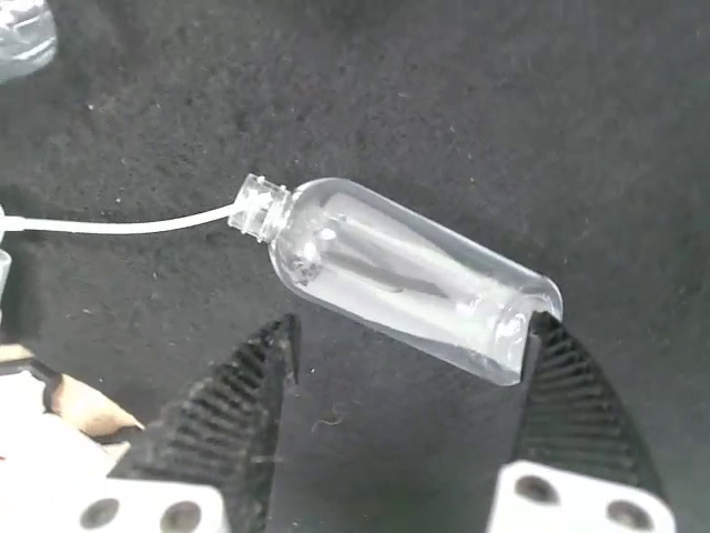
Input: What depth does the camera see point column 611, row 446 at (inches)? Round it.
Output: Approximately 3 in.
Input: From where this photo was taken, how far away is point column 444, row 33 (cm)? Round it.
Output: 16 cm from the camera.
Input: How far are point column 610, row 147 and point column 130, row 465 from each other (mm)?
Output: About 174 mm apart.
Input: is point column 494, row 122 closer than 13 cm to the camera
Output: Nope.
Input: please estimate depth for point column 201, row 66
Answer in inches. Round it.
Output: About 7 in from the camera.
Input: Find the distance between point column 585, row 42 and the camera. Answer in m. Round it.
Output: Approximately 0.16 m.
